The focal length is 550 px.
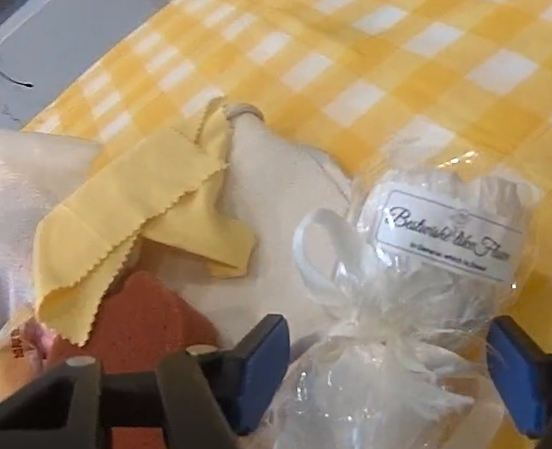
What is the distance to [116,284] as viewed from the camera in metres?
0.228

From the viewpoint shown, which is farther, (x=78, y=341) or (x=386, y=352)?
(x=78, y=341)

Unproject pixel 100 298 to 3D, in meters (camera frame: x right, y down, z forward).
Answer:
(-0.073, 0.031, 0.220)

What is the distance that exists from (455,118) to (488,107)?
0.057 feet

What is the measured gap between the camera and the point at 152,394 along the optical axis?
94 millimetres

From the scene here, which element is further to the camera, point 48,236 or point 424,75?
point 424,75

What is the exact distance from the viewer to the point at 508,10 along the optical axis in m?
0.288

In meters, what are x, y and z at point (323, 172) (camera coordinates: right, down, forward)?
(0.023, -0.025, 0.268)

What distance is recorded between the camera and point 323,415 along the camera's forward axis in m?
0.129

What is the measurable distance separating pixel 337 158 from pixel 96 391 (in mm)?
213

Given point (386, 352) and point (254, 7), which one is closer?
point (386, 352)

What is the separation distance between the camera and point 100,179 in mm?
264

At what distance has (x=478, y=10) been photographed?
0.986 feet

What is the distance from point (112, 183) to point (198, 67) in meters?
0.187

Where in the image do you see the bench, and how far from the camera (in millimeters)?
(399, 10), 338 millimeters

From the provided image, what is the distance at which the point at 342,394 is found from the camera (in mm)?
129

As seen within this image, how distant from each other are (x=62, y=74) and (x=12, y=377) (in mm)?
1529

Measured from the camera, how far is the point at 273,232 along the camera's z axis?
25.7cm
